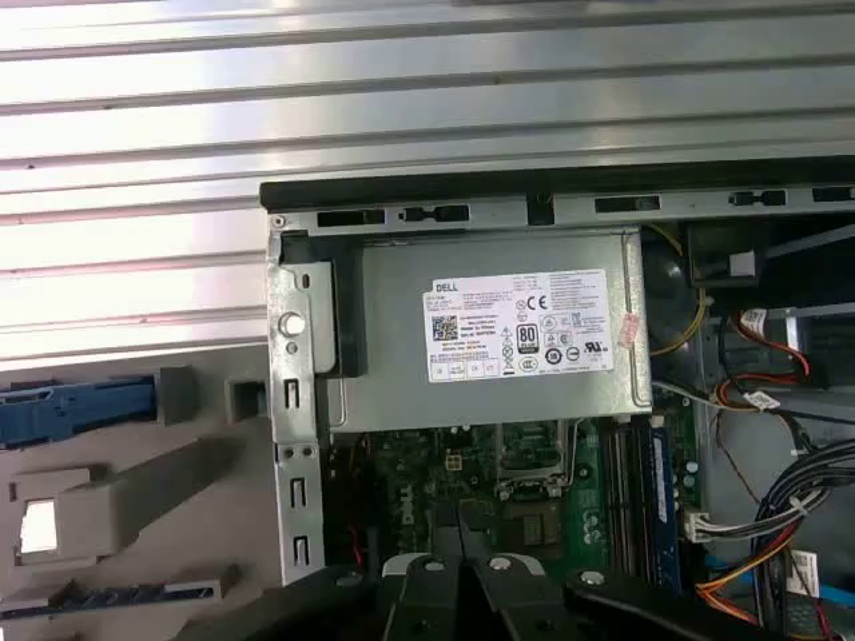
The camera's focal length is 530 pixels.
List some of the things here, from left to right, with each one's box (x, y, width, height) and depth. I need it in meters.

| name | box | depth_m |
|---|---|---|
| blue plastic part | [0, 377, 156, 72] | 0.239 |
| blue plastic part | [0, 584, 215, 37] | 0.345 |
| green motherboard | [371, 421, 237, 159] | 0.356 |

